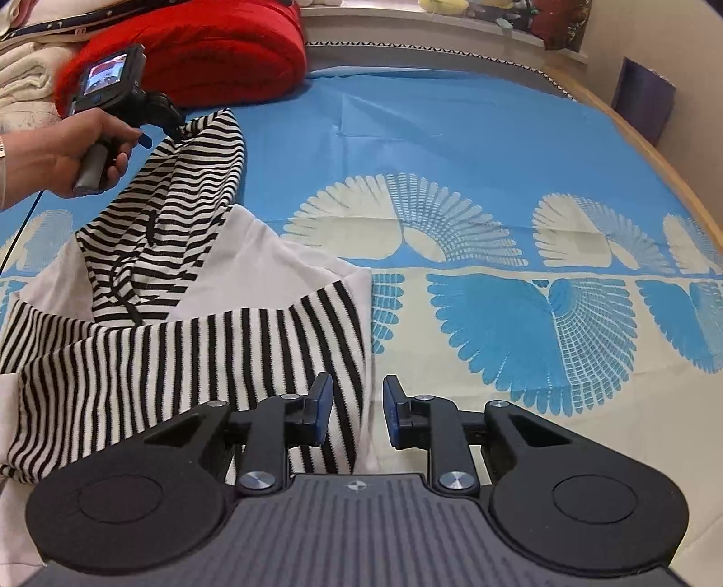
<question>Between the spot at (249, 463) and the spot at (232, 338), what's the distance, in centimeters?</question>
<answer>~21.4 cm</answer>
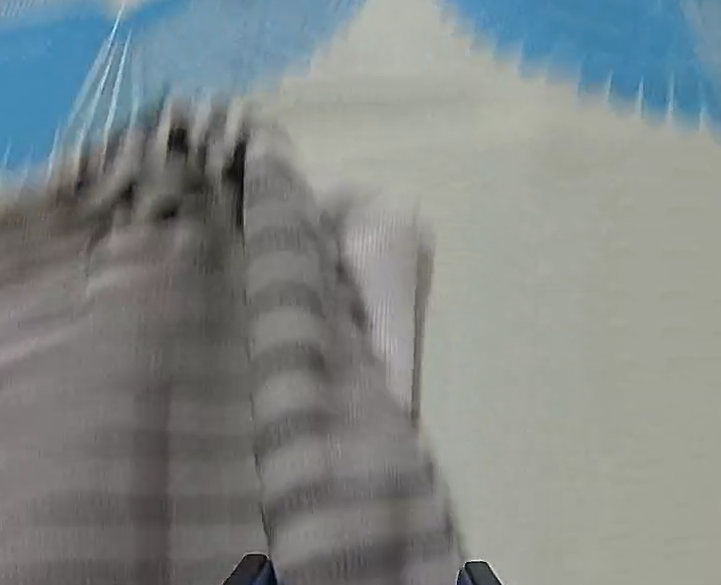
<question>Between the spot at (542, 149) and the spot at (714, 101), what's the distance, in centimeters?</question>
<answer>~8.5 cm</answer>
